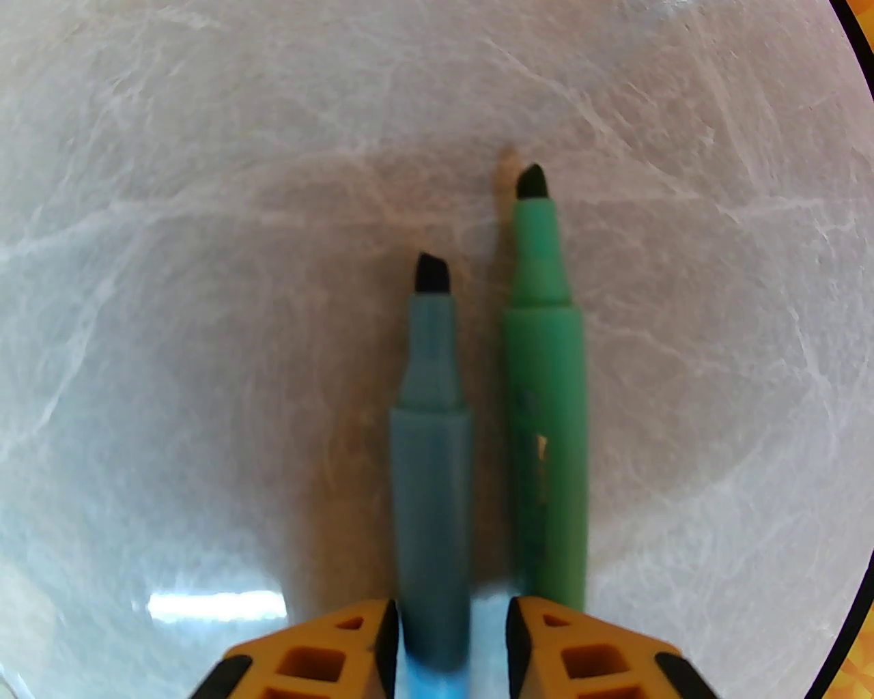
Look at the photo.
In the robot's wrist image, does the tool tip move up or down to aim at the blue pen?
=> up
